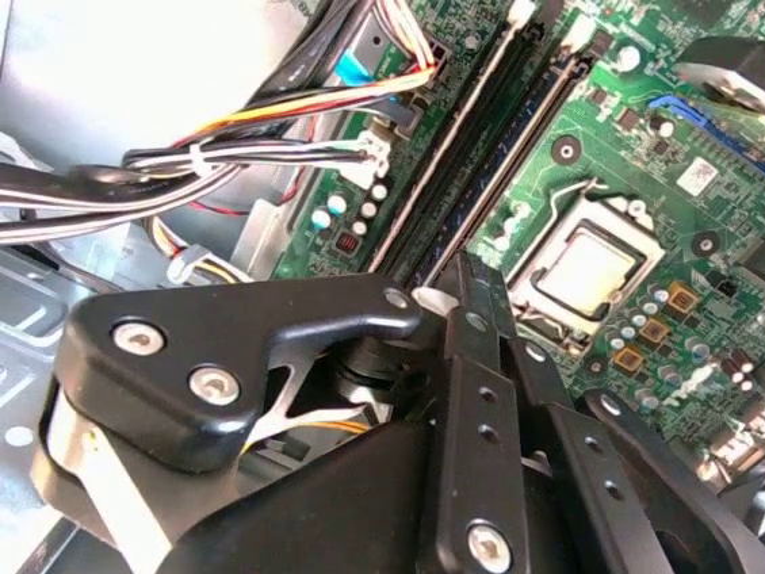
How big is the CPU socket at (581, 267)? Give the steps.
True span ≈ 6.6 cm
Endpoints: (527, 326), (629, 217)
Apparent span = √((629 − 527)² + (326 − 217)²) = 149 px
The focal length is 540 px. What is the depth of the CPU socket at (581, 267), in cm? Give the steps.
Depth = focal length × true span / apparent span = 540 × 6.6 / 149 = 23.9 cm
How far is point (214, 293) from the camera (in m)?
0.090
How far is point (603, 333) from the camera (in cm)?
25.4
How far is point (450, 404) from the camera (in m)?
0.088
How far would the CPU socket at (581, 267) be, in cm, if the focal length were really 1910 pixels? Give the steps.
Depth = focal length × true span / apparent span = 1910 × 6.6 / 149 = 84.6 cm
